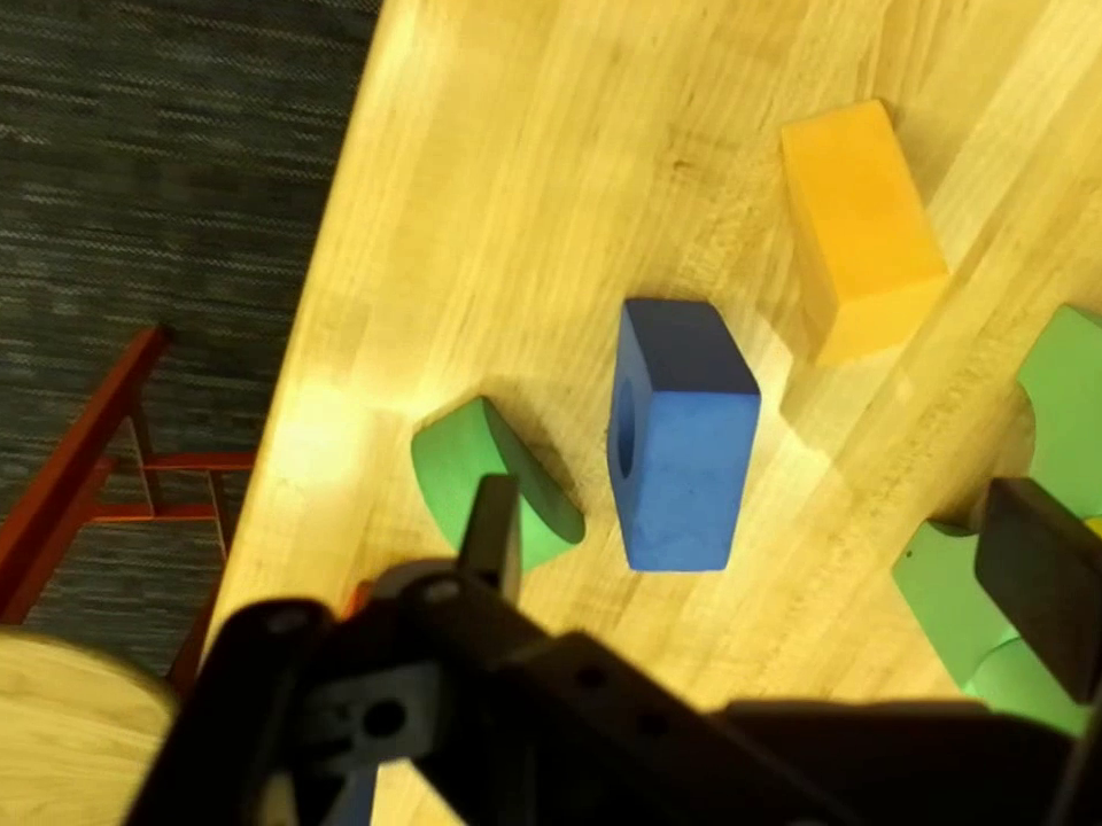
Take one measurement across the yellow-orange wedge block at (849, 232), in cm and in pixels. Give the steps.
True size ≈ 4.3 cm
Opposite edges: (798, 243), (925, 217)
Apparent size = √((925 − 798)² + (243 − 217)²) = 130 px
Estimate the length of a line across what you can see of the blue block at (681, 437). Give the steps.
True size ≈ 10.3 cm
Opposite edges: (668, 571), (696, 301)
Apparent size = √((696 − 668)² + (571 − 301)²) = 271 px
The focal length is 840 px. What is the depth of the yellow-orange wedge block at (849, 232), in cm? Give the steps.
Distance = focal length × true size ÷ apparent size = 840 × 4.3 ÷ 130 = 27.8 cm
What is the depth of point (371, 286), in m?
0.321
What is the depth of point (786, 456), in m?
0.376
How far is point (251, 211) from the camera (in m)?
1.261
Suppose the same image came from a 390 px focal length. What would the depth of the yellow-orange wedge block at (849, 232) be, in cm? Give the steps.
Distance = focal length × true size ÷ apparent size = 390 × 4.3 ÷ 130 = 12.9 cm
